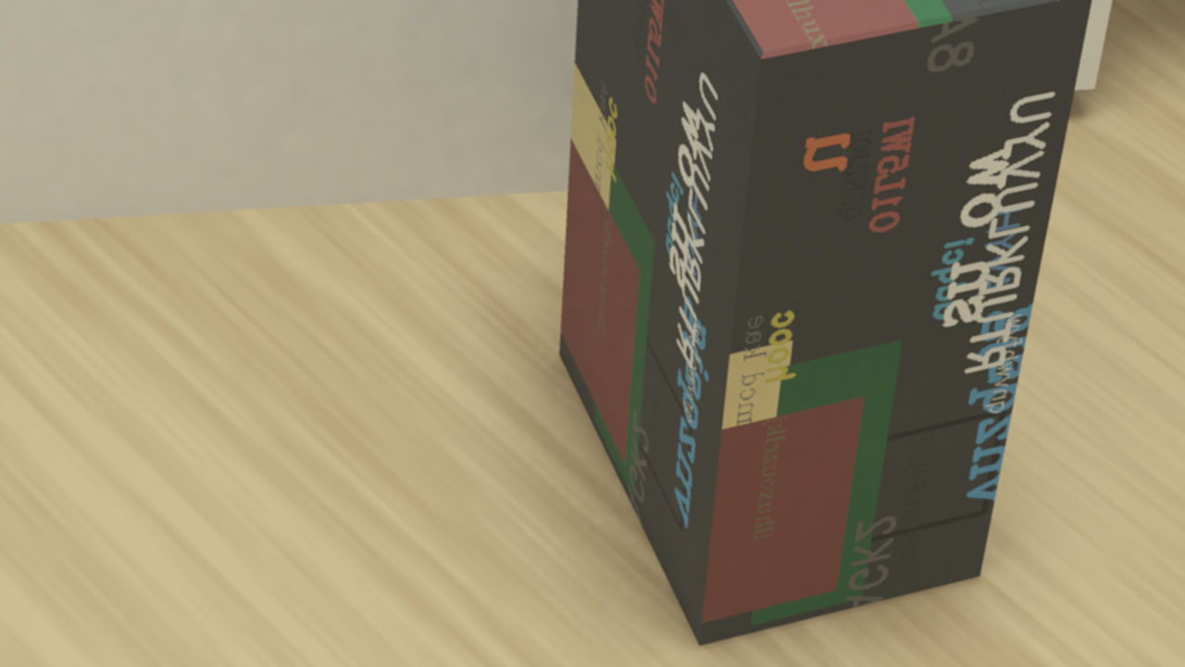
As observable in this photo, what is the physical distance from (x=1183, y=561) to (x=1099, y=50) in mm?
148

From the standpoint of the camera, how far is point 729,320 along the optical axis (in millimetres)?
629

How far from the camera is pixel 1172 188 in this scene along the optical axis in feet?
2.647

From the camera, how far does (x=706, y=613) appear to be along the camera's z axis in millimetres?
688

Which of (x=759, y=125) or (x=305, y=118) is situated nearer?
(x=759, y=125)

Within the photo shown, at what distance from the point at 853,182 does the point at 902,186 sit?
1.1 cm

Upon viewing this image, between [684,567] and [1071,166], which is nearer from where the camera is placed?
[684,567]

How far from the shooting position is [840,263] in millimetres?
626

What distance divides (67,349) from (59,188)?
0.148 ft

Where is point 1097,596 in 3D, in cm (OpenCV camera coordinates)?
(11.0, 5.7, 71.1)

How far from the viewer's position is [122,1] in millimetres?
737

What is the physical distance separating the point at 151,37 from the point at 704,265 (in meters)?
0.172

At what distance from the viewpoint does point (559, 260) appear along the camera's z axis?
0.779 metres

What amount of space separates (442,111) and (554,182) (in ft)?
0.122

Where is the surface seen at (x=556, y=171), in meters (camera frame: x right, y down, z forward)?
(-0.009, -0.039, 0.791)

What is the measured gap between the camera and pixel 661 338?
2.213 feet

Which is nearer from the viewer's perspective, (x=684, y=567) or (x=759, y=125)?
(x=759, y=125)

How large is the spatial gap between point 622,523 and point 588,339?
0.042 metres

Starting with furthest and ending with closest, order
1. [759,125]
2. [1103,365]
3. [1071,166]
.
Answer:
1. [1071,166]
2. [1103,365]
3. [759,125]

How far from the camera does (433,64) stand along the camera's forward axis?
30.01 inches

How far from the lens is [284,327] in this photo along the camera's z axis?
75.9cm

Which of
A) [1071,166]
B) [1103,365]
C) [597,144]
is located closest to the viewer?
[597,144]

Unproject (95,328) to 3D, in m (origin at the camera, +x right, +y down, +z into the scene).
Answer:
(-0.115, -0.001, 0.756)
